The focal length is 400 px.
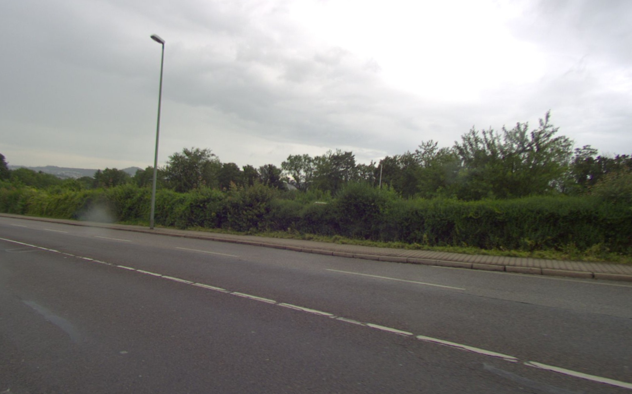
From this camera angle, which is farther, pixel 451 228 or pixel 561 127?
pixel 561 127

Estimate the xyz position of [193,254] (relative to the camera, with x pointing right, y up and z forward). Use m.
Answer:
(-3.62, -1.64, 11.45)

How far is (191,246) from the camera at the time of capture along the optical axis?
46.2 feet

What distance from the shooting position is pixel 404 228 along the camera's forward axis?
14.6 metres

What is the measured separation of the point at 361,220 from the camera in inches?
615

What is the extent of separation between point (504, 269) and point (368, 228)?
5.61 m

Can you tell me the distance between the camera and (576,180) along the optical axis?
1687 centimetres

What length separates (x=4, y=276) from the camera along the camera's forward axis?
7445 millimetres

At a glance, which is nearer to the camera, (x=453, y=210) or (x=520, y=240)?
(x=520, y=240)

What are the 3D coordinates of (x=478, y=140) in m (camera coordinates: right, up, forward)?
(6.99, 2.40, 17.71)

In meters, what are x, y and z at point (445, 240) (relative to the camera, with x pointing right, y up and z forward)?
(4.42, -1.45, 14.06)

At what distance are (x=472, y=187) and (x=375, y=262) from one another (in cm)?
750

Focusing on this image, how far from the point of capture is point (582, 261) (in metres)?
11.5

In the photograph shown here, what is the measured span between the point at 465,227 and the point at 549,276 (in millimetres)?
3645

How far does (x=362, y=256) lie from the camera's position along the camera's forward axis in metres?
12.5

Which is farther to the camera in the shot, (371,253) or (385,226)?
(385,226)

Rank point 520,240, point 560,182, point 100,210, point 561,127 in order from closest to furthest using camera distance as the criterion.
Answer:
point 520,240
point 561,127
point 560,182
point 100,210

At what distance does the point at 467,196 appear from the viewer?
17698 millimetres

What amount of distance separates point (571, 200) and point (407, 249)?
4.95 meters

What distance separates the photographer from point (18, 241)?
13.8 metres

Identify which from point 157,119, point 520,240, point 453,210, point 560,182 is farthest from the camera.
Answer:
point 157,119

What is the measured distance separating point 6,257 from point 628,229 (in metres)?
16.7

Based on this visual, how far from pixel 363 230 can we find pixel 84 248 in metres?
9.76
